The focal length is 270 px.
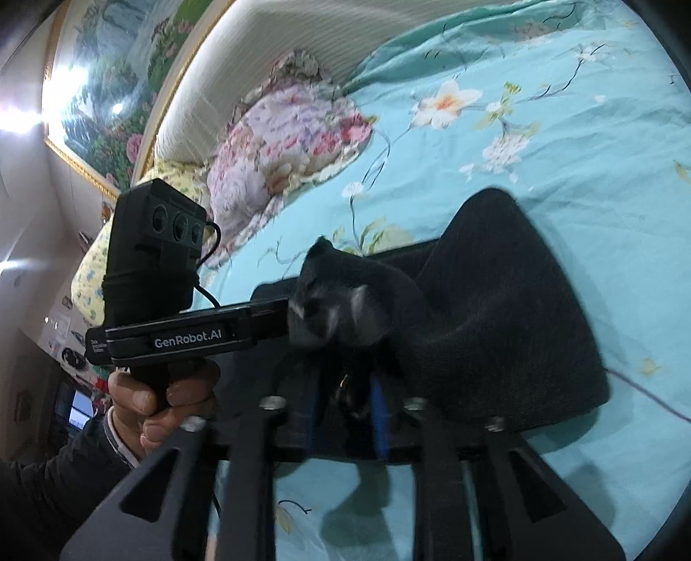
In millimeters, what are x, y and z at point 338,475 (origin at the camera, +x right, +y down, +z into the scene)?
(-3, 118, 133)

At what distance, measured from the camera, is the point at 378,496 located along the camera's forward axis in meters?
0.108

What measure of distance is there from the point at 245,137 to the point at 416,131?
1.131 ft

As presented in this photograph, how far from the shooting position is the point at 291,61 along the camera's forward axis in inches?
14.33

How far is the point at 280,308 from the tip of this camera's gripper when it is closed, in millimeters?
40

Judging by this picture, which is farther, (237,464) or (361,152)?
(361,152)

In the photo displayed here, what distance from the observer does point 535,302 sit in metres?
0.094

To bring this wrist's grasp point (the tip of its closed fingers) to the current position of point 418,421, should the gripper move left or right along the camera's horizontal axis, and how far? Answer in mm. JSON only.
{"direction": "right", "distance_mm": 22}

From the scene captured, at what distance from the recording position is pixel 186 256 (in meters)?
0.157

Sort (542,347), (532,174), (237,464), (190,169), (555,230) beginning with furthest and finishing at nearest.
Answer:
(190,169)
(532,174)
(555,230)
(542,347)
(237,464)

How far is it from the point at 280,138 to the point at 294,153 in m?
0.045

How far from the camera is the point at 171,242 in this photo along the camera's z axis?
137 mm

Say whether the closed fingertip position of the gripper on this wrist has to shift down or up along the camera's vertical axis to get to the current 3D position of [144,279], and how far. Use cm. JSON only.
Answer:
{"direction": "up", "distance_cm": 3.9}

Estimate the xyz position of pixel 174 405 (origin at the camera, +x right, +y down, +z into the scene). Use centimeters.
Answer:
(-9.6, 6.9, 11.8)

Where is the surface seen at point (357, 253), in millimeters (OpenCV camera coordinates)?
(12, -28, 234)

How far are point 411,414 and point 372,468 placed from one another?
3.03 inches

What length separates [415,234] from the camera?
0.636 feet

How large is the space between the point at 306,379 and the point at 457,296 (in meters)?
0.082

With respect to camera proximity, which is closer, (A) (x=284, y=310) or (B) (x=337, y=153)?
(A) (x=284, y=310)

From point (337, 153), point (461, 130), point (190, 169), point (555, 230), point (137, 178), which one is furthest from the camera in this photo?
point (137, 178)

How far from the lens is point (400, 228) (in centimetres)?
21.1

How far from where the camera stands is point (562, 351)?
79mm

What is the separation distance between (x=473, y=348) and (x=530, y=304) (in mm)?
33

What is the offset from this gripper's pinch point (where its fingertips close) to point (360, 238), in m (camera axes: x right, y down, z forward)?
(0.015, -0.079, 0.113)

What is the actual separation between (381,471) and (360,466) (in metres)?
0.015

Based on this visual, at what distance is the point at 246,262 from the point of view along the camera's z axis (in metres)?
0.440

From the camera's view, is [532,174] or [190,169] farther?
[190,169]
